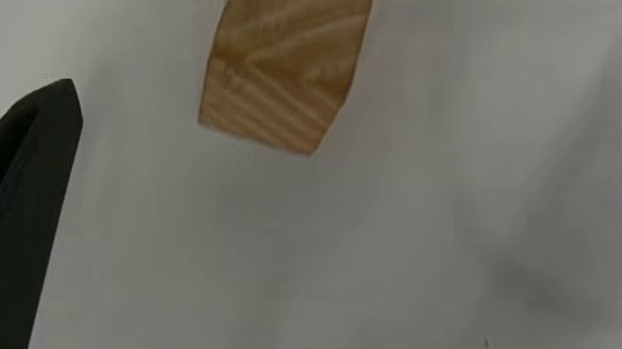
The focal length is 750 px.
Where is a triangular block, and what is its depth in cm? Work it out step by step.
Position in the image: (290, 27)
Opposite edges: (224, 6), (361, 51)
Size in the image = sqrt((361 - 224)**2 + (51 - 6)**2) = 144 px
Real size ~ 2.5 cm
Distance = focal length * real size / size in the image = 750 * 2.5 / 144 = 13.0 cm
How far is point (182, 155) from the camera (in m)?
0.163
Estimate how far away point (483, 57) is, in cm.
15.2
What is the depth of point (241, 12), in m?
0.130
